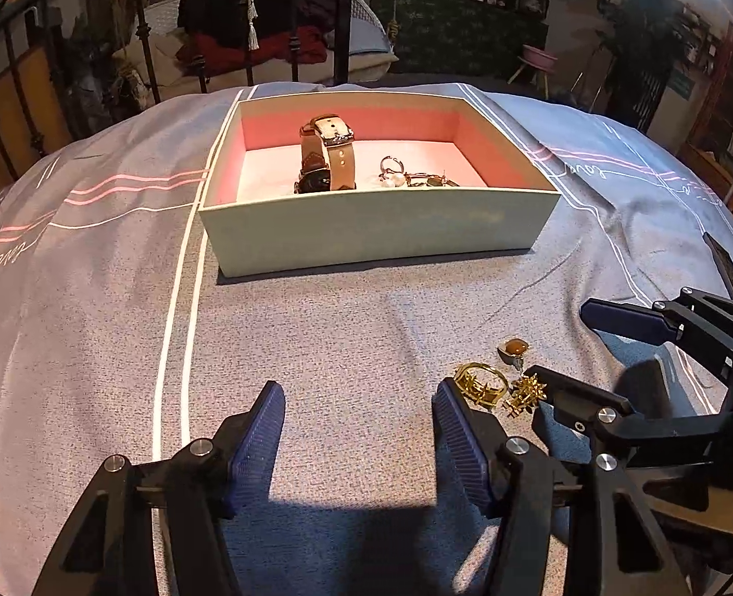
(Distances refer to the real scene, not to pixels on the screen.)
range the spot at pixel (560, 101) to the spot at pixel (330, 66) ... 231 cm.
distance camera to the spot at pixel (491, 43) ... 187 cm.
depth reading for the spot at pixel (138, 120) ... 27 cm.
